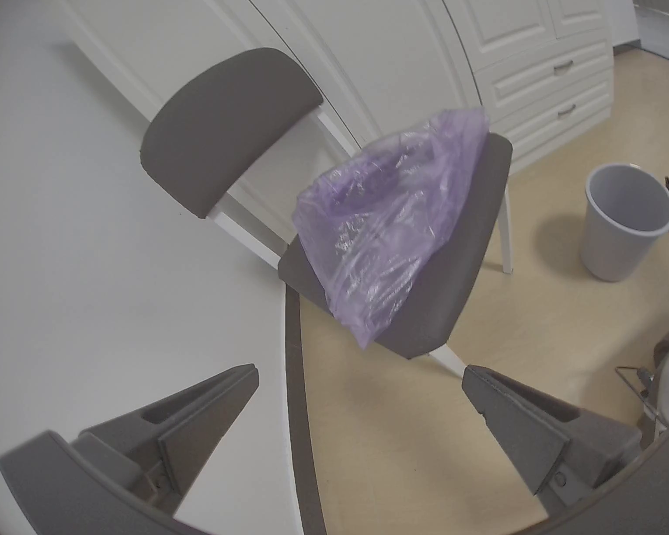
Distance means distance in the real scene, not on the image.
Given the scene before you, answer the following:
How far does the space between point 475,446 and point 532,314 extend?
0.367 metres

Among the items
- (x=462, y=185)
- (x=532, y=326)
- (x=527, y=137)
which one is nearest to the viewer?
(x=462, y=185)

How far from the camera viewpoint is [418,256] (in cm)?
21.5

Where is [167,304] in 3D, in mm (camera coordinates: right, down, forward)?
(-459, 103, 547)

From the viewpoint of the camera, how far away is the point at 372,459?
0.523m

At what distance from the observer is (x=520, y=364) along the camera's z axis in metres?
0.423

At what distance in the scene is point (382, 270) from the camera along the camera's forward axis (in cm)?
21.2

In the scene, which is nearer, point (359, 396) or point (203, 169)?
point (203, 169)

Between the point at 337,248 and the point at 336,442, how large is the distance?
68.2cm

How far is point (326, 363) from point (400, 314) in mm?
654

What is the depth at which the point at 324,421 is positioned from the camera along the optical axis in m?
0.677

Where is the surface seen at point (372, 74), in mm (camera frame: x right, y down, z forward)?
(85, -484, 452)

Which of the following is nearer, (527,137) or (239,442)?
(239,442)

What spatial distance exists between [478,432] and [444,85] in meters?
0.911

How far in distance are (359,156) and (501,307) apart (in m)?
0.542

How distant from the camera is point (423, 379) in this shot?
56.7 centimetres

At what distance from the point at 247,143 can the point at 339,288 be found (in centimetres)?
34.7

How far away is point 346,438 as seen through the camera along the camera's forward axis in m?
0.602

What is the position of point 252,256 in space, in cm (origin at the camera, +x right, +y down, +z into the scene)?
(-35.8, -4.5, 96.9)

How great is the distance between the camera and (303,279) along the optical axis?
15.18 inches

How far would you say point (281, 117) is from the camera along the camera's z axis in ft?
1.357

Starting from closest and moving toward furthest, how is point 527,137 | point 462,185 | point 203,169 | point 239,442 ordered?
point 462,185 < point 203,169 < point 239,442 < point 527,137

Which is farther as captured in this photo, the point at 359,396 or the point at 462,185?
the point at 359,396
